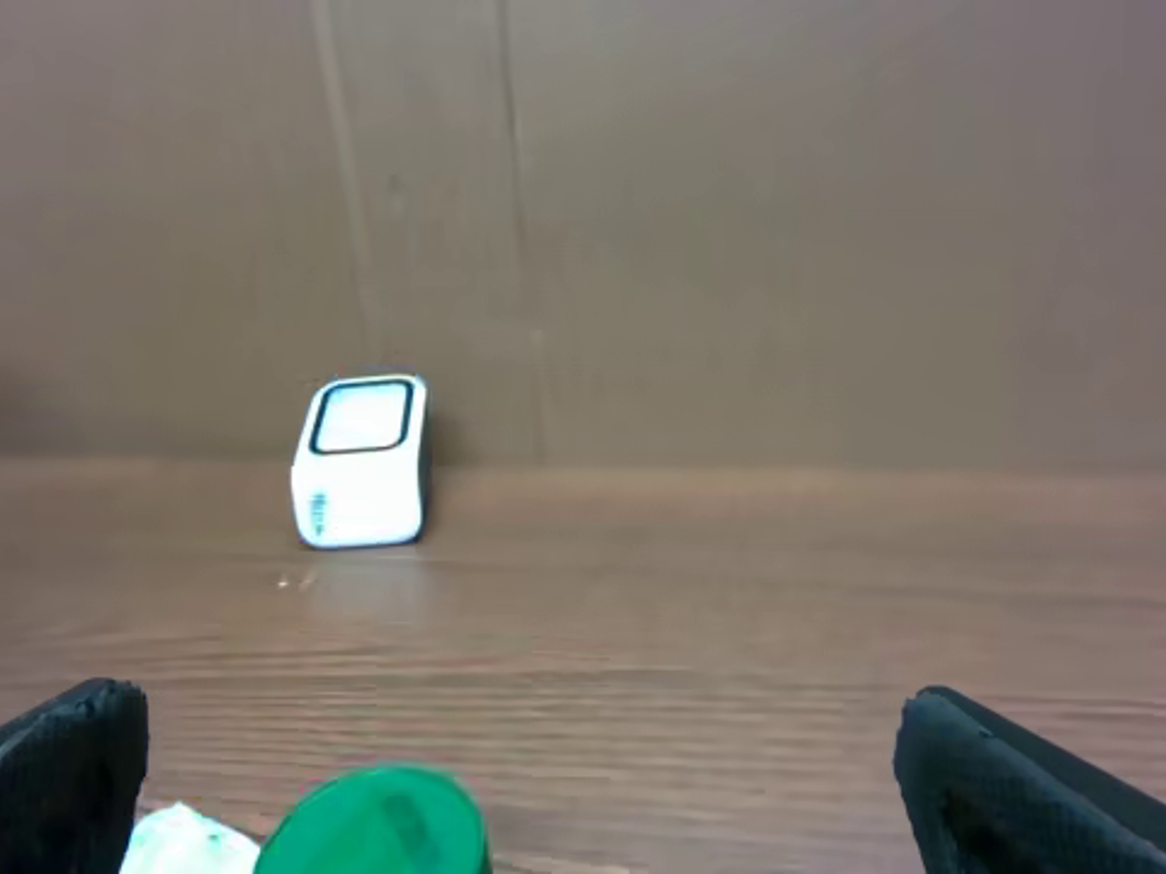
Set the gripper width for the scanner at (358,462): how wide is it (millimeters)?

93 mm

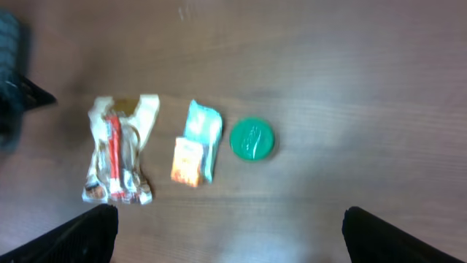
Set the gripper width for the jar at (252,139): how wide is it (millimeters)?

64 mm

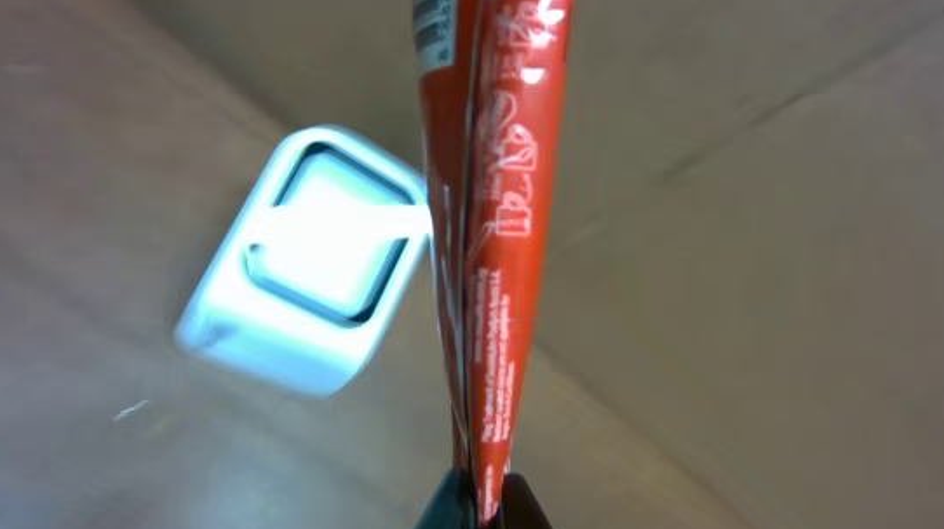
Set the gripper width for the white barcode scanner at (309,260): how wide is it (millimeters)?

92 mm

